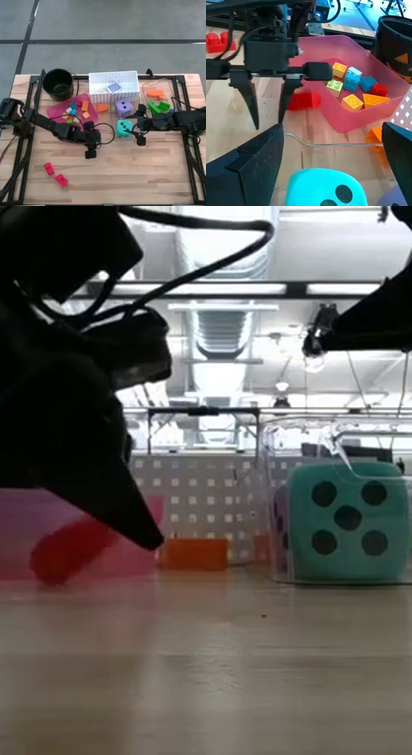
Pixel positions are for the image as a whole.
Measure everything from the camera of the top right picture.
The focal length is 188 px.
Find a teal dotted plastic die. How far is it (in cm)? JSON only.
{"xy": [320, 188], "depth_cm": 18.1}
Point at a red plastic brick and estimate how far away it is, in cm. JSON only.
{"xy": [303, 100], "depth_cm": 36.0}
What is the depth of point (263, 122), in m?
0.328
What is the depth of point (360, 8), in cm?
373.7
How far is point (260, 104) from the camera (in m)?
0.357
